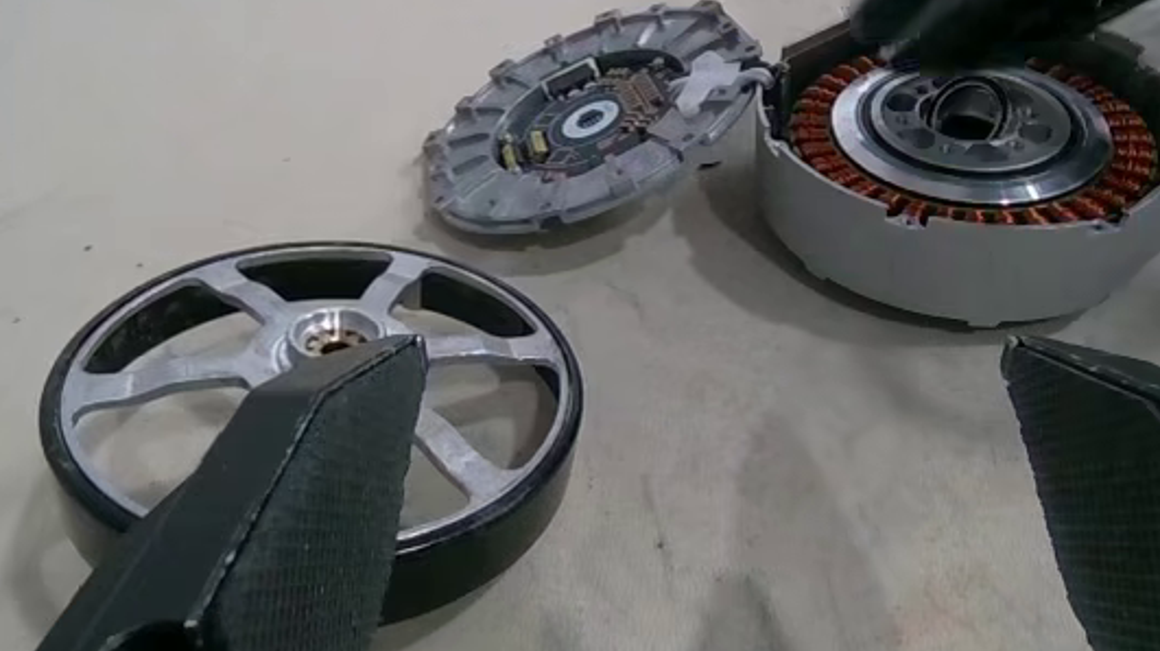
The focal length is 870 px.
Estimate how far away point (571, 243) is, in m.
0.199
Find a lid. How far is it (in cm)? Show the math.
Location: (580, 127)
Endpoints: (431, 198), (758, 41)
Span in pixels = sqrt((758 - 431)**2 + (198 - 41)**2) = 363 px
Real span ~ 9.0 cm
Distance = focal length * real span / span in pixels = 870 * 9.0 / 363 = 21.6 cm
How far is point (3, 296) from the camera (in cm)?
19.8
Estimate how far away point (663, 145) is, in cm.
19.7
